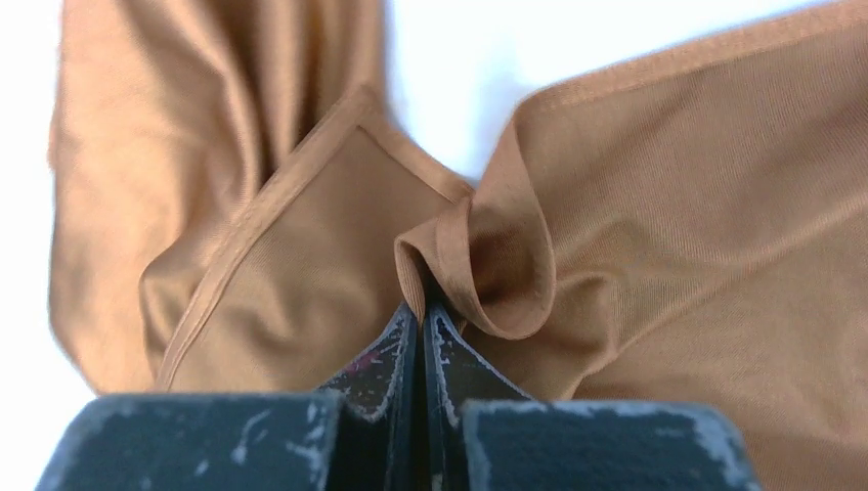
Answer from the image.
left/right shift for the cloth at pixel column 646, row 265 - right 7 centimeters
